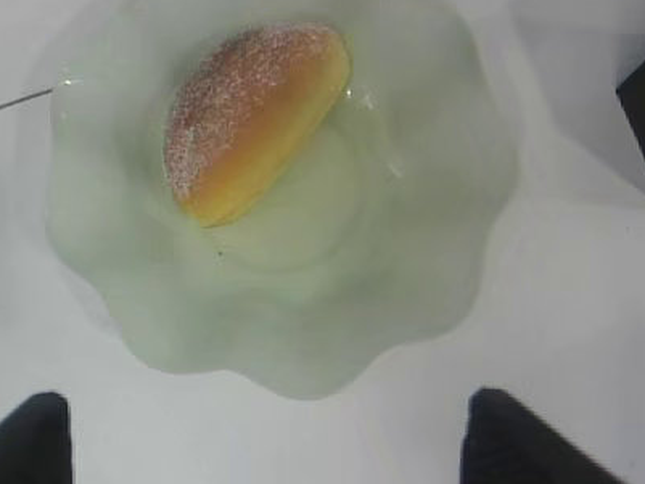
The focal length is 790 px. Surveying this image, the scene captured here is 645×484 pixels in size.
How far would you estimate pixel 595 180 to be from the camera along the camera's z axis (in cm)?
42.5

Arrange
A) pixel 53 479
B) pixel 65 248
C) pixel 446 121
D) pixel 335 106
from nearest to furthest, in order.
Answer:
pixel 53 479
pixel 65 248
pixel 446 121
pixel 335 106

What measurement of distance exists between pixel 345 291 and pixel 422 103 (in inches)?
3.99

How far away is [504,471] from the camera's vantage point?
4.11 inches

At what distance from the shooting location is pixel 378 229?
1.356 feet

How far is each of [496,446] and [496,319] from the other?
310mm

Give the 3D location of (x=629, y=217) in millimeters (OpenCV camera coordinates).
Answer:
(155, -12, 421)

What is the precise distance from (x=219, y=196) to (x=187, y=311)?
5.9cm

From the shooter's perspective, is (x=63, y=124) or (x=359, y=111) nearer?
(x=63, y=124)

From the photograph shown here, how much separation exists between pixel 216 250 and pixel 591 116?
0.208 metres

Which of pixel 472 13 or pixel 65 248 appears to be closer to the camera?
pixel 65 248

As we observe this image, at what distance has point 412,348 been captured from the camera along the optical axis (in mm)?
405

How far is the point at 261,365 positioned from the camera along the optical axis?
0.352m

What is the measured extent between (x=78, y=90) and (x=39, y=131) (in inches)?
2.41

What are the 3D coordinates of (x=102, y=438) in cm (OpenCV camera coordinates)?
(-11.1, 9.9, 39.1)

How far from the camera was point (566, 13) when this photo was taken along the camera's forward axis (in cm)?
44.2

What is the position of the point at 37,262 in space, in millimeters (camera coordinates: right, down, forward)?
(-150, 11, 407)

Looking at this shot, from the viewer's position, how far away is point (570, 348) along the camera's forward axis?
0.407 meters

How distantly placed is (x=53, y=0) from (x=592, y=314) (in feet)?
1.095

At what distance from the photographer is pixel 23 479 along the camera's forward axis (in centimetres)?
9.4

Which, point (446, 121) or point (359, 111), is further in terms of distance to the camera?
point (359, 111)

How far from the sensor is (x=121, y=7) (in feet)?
1.239

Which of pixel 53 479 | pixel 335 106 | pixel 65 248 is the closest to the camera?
pixel 53 479
